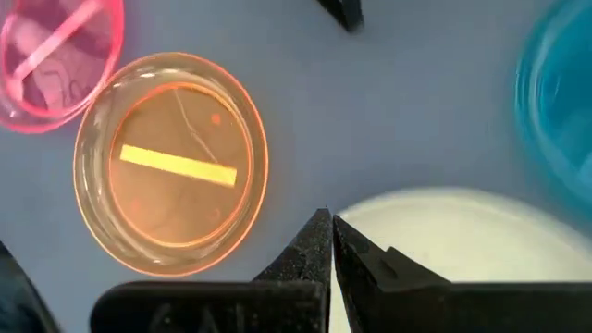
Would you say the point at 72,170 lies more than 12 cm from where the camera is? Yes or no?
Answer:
yes
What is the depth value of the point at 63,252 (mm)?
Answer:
about 243 mm
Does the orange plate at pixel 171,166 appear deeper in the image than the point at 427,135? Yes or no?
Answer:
yes
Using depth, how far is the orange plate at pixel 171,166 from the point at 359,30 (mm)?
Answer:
about 162 mm
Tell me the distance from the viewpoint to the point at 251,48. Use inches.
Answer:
about 8.3 in
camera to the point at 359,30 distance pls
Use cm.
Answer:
about 19.3 cm
